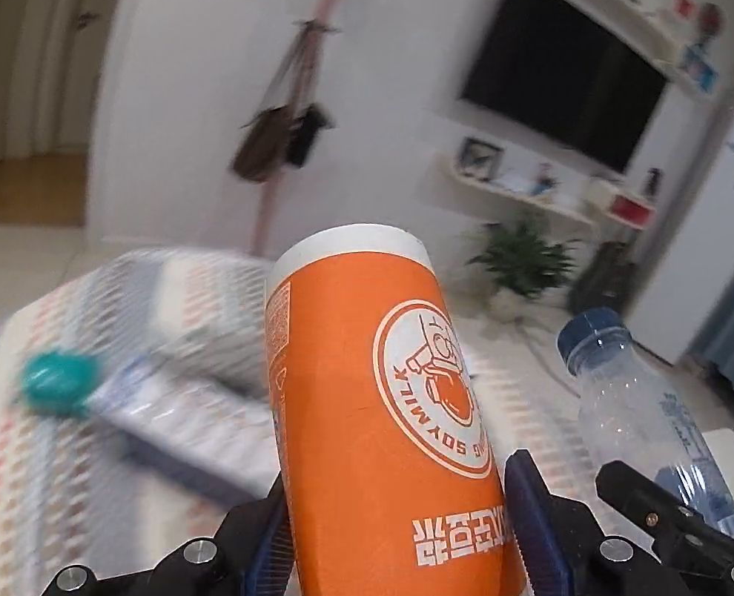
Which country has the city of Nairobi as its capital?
Kenya
What is the depth value of pixel (403, 430)?
10.0 cm
distance camera the orange cup at (389, 453)
9.6 cm
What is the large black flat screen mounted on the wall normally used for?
It is normally used for watching shows and videos.
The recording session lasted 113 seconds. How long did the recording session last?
113 seconds
Is pixel (503, 536) less than 21 cm from the camera? (Y/N)
Y
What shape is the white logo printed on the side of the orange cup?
A circle
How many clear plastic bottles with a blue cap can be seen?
One bottle
